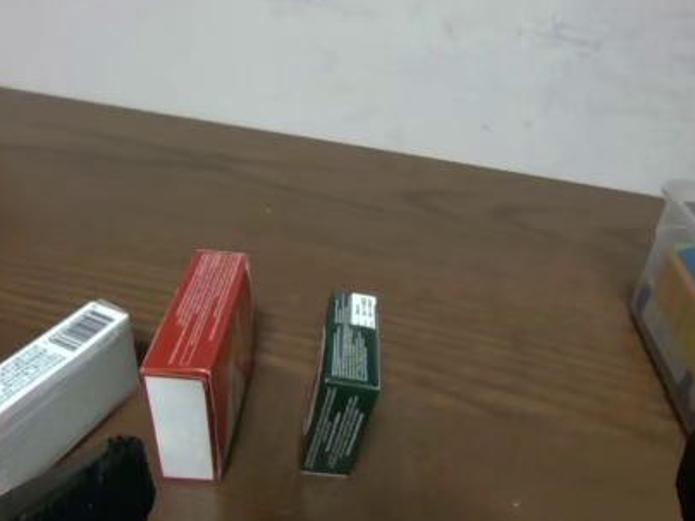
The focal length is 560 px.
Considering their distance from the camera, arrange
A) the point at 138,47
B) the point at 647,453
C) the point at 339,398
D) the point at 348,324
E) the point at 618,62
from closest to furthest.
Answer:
the point at 339,398 < the point at 348,324 < the point at 647,453 < the point at 618,62 < the point at 138,47

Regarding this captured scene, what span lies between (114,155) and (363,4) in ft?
0.90

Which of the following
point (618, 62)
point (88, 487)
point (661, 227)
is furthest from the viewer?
point (618, 62)

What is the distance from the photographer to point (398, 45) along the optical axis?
545 mm

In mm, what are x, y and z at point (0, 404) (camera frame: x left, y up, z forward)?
(137, -58, 235)

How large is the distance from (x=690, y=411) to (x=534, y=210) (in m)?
0.26

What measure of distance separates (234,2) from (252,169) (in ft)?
0.55

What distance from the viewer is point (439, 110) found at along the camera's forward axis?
0.57m

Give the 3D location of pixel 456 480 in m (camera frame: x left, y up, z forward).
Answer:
(-0.055, -0.110, 0.274)

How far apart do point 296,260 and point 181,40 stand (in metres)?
0.31

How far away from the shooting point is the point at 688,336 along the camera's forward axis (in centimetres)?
31.2

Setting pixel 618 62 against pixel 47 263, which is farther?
pixel 618 62

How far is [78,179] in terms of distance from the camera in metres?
0.50

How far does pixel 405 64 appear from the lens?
0.55 metres

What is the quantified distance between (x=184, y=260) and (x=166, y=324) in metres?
0.17

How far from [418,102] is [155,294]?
333 mm

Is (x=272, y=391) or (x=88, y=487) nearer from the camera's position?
(x=88, y=487)

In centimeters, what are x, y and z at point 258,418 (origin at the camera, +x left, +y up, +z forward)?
(4.6, -8.3, 29.9)

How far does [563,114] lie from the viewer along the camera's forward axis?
0.55 meters

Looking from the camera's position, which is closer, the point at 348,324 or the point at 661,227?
the point at 348,324

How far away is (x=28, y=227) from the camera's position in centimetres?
43.4

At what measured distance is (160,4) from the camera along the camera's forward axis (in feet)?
1.89

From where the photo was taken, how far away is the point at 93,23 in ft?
1.98
